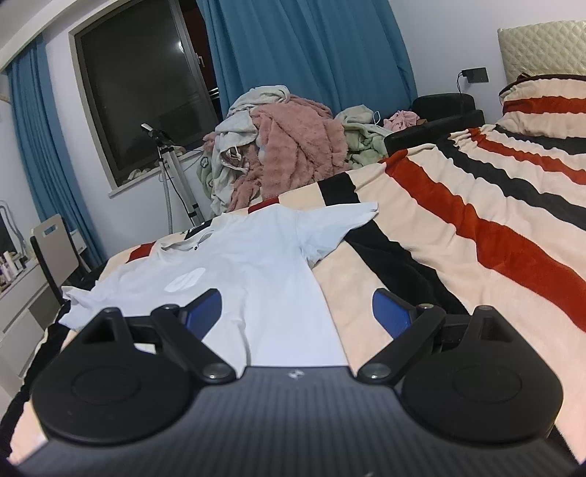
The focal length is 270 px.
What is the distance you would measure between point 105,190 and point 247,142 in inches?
49.00

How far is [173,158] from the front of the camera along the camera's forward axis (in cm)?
144.1

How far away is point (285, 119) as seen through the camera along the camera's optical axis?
48.06 inches

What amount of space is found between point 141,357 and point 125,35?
233.0 centimetres

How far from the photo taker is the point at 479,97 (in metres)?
1.213

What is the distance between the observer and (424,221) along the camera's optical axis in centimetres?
46.7

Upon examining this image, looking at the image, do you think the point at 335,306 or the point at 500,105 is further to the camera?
the point at 500,105

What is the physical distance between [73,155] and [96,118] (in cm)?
33.1

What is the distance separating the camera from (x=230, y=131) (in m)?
1.287

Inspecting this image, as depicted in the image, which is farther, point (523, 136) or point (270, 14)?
point (270, 14)

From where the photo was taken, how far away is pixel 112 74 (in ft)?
4.692

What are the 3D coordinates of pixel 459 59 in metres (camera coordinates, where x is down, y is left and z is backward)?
(-1.024, -0.980, -1.194)

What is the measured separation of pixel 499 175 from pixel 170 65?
203.0 centimetres

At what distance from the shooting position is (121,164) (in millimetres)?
1683

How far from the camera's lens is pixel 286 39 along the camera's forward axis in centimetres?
150.4

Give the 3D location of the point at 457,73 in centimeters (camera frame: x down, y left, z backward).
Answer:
(-96.6, -99.7, -127.7)

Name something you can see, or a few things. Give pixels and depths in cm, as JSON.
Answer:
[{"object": "T-shirt", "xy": [255, 264], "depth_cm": 48.1}]

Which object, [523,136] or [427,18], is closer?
[523,136]
